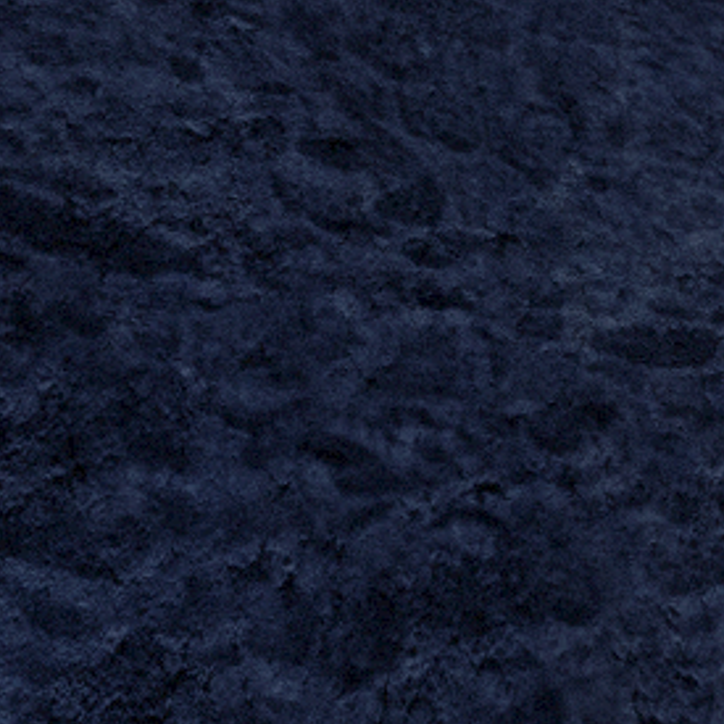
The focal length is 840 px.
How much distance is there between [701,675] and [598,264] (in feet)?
3.89

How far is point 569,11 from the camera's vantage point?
119 inches

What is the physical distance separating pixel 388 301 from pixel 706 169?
1.50 metres

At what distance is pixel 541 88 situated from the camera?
2.83 metres

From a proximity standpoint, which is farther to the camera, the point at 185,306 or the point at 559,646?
the point at 559,646

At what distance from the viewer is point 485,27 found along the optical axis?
280cm

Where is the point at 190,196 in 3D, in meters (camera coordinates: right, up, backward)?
(-0.44, 0.43, -2.10)

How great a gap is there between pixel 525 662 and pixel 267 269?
1.16m

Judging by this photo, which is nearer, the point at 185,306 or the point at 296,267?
the point at 185,306

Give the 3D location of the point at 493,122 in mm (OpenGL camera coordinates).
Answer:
(432, 799, -2690)

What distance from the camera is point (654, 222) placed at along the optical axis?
2.85 metres

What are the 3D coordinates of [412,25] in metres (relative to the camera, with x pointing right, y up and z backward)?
(0.16, 1.12, -2.64)

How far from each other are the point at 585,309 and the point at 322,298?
89 centimetres

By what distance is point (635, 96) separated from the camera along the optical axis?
3015mm

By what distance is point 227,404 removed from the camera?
201cm

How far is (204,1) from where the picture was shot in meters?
2.27

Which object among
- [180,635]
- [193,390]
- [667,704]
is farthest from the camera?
[667,704]

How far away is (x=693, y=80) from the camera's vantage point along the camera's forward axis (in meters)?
3.18

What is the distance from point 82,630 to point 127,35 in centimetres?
143

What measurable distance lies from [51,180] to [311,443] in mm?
882

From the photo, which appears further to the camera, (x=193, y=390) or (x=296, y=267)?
(x=296, y=267)

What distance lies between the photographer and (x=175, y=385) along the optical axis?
1.95 metres

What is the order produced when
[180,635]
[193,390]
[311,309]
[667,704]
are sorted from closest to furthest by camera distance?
1. [180,635]
2. [193,390]
3. [311,309]
4. [667,704]
